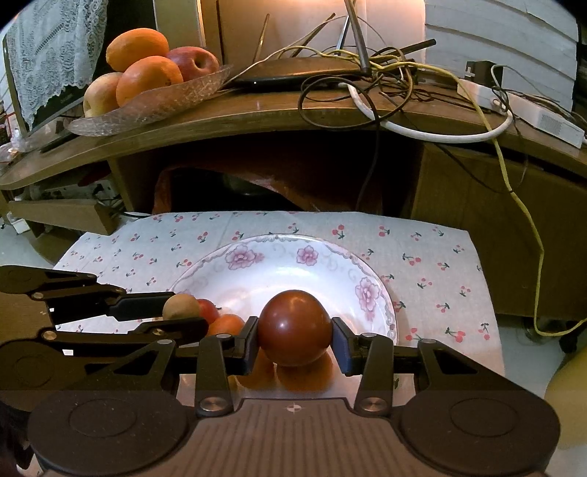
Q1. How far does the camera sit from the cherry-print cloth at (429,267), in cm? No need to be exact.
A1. 24 cm.

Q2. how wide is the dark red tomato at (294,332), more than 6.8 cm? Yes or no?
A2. No.

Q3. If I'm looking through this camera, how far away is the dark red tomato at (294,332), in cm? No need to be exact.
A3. 12 cm.

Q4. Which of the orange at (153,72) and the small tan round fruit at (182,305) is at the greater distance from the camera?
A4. The orange.

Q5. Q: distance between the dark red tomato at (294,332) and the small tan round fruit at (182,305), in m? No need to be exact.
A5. 0.09 m.

